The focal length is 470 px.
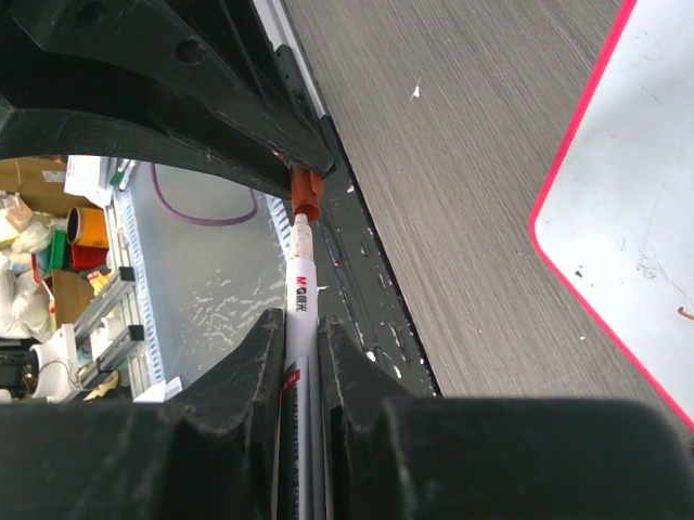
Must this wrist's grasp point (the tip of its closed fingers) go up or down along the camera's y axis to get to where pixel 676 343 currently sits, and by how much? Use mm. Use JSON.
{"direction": "down", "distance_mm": 27}

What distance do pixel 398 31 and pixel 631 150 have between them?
1.024ft

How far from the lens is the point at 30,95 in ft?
0.39

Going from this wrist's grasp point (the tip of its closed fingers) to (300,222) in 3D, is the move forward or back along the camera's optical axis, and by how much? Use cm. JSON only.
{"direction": "forward", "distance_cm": 2.5}

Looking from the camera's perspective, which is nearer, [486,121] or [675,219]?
[675,219]

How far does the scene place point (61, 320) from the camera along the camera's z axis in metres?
2.44

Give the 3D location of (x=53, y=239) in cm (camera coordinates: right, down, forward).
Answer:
(-174.2, -12.0, 265.2)

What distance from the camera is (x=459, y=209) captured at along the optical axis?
0.43 m

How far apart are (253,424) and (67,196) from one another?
3.08 metres

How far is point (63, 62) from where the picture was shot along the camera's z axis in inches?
5.16

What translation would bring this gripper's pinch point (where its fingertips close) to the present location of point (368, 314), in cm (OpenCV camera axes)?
(3.5, 3.6, 33.6)

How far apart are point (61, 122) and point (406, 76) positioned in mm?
402

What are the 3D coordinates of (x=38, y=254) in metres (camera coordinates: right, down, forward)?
(-1.842, -0.036, 2.656)

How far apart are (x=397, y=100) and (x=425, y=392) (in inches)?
11.36

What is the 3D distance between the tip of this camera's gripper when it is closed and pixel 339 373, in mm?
57

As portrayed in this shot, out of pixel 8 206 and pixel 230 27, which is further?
pixel 8 206

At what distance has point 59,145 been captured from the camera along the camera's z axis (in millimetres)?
136

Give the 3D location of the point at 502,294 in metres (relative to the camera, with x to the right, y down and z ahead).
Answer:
(0.128, 0.028, 0.398)

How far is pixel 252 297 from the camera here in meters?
0.61

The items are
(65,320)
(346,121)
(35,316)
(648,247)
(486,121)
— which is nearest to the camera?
(648,247)

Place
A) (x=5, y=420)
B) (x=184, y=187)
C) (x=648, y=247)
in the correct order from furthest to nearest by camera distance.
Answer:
(x=184, y=187) > (x=648, y=247) > (x=5, y=420)

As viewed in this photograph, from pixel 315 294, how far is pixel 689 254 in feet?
0.67

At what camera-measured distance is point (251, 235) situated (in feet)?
2.03

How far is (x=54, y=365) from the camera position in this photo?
904 millimetres

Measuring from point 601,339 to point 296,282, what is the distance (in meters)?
0.29

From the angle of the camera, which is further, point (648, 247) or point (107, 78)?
point (648, 247)

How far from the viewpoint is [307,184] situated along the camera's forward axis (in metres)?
0.19
